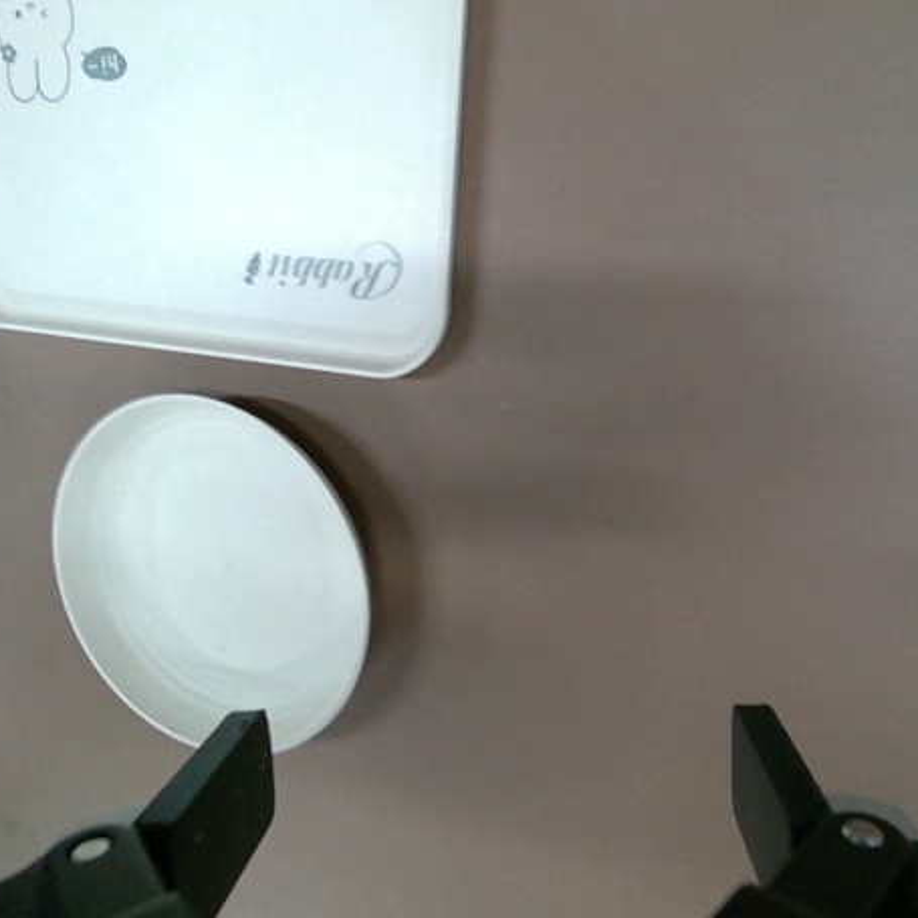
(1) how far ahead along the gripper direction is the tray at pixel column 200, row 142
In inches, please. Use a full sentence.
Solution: The fingertips would draw even with the tray at pixel column 200, row 142 after a forward move of 10 inches.
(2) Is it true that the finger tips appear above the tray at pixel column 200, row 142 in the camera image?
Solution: No.
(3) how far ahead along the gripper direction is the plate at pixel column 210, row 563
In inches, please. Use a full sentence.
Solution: The fingertips would draw even with the plate at pixel column 210, row 563 after a forward move of 11 inches.
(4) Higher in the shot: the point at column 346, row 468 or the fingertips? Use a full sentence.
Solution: In the shot, the point at column 346, row 468 appears higher than the fingertips.
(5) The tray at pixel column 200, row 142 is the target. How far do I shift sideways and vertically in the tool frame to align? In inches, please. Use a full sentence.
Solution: It's 6 inches to the left and 7 inches up in the gripper's frame.
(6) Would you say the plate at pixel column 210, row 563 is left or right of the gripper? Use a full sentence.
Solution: Relative to the end effector, the plate at pixel column 210, row 563 falls on the left.
